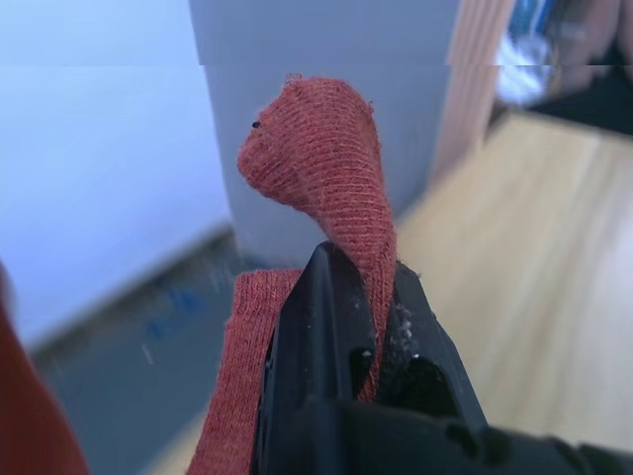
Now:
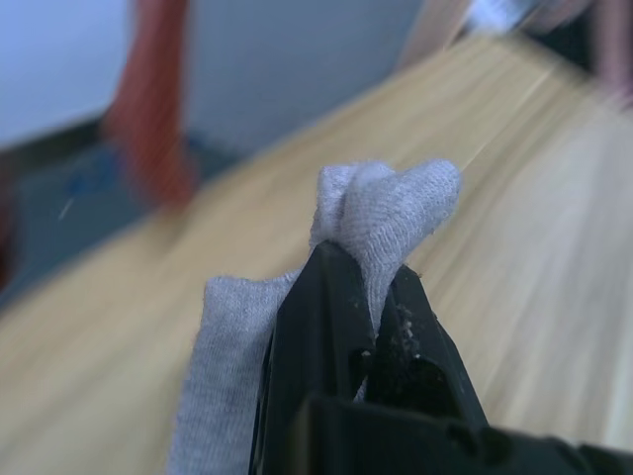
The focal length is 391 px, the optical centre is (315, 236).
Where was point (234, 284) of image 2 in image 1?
moved
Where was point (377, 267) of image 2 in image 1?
moved
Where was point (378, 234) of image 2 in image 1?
moved
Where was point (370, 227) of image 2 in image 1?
moved
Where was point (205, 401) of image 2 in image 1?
moved
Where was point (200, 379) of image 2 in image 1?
moved
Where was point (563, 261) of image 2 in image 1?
out of view
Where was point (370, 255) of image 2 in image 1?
moved
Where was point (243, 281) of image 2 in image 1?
moved
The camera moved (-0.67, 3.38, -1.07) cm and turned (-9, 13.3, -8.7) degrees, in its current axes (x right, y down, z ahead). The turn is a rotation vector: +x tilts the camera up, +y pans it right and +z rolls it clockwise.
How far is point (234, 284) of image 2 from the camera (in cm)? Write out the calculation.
Match in image 1: it moved, so can't triangulate
Depth ≈ 9.3 cm
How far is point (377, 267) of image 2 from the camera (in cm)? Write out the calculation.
Match in image 1: it moved, so can't triangulate
Depth ≈ 7.2 cm
